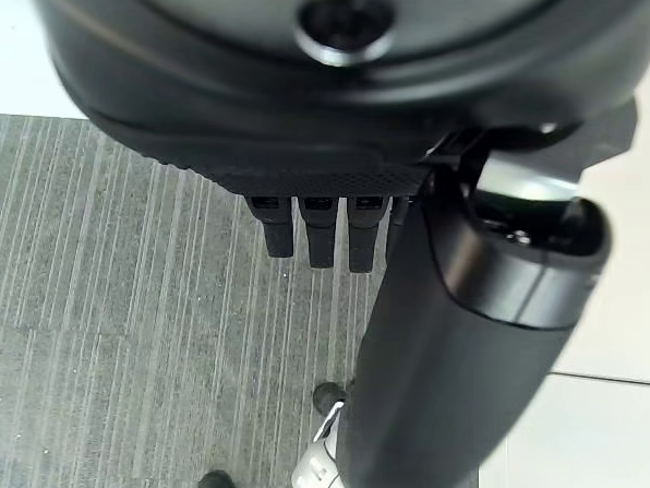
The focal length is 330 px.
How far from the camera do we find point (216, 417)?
0.554m

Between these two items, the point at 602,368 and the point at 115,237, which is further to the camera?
the point at 115,237

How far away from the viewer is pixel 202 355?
22.57 inches

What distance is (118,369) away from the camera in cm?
56.8

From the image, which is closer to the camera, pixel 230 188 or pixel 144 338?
pixel 230 188

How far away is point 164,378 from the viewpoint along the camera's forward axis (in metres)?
0.566

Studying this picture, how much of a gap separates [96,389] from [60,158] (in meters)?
0.415

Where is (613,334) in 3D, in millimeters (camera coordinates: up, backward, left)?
(-88, -301, -280)

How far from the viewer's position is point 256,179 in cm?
8.7

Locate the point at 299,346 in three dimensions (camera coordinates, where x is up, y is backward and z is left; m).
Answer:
(-0.181, -0.576, 0.044)

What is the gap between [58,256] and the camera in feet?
1.975

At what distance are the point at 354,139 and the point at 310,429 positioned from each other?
0.597 metres

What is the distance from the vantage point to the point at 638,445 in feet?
0.860

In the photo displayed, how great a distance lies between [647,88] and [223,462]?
0.727 meters

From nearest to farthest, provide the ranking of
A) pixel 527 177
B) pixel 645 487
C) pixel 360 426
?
pixel 527 177
pixel 360 426
pixel 645 487

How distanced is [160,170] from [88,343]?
0.322 m

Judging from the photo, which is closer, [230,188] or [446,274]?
[446,274]

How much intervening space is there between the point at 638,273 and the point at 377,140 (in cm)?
36.0

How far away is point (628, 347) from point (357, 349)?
37.9 centimetres

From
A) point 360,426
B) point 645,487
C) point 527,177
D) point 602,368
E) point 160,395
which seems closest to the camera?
point 527,177

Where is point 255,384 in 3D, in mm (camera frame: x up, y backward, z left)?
(-242, -565, 118)

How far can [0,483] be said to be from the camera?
529mm

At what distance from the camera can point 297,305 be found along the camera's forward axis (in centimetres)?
59.0
